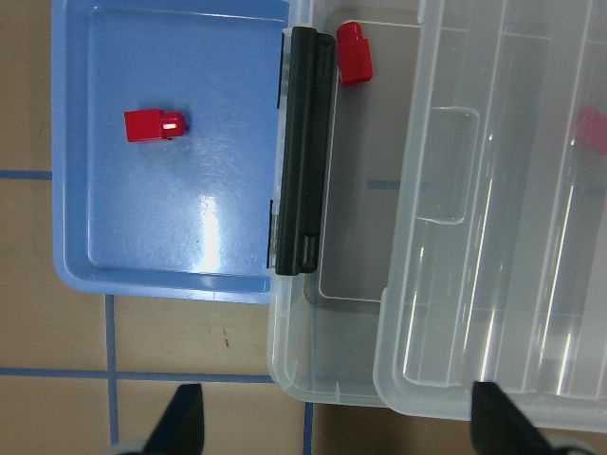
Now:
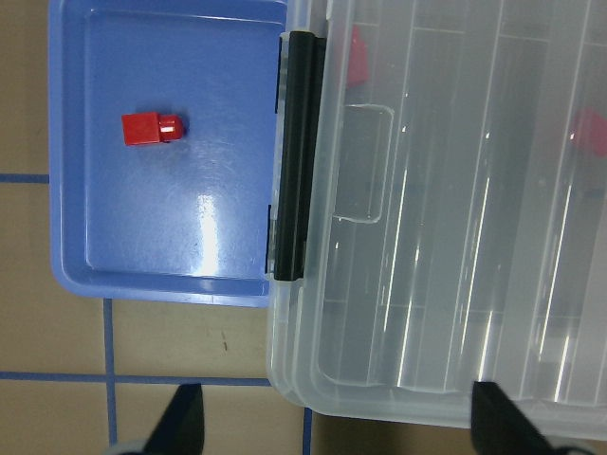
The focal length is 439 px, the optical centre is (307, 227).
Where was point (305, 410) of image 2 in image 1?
[307, 407]
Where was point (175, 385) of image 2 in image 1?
[176, 383]
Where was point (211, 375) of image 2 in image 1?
[212, 372]
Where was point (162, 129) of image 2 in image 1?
[165, 126]
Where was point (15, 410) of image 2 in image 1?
[17, 407]
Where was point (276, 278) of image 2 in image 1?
[277, 272]
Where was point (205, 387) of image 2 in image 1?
[205, 385]
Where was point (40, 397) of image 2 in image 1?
[41, 393]
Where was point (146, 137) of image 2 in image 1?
[148, 134]
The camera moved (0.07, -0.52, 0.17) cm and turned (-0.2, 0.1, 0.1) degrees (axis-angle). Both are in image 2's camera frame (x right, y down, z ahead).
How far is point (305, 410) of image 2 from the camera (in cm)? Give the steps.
Match in image 1: (307, 407)
Lens distortion: small
Without the rotation = (307, 407) rotated by (0.2, -0.1, -0.1) degrees = (307, 405)
Parallax in y = 405 - 410 = -5 px, too small to triangulate
Depth ≈ 53.5 cm
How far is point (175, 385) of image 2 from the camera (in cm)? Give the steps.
Match in image 1: (176, 383)
Lens distortion: small
Without the rotation = (176, 383) rotated by (0.2, -0.1, -0.1) degrees = (176, 382)
Parallax in y = 382 - 385 = -3 px, too small to triangulate
Depth ≈ 52.9 cm
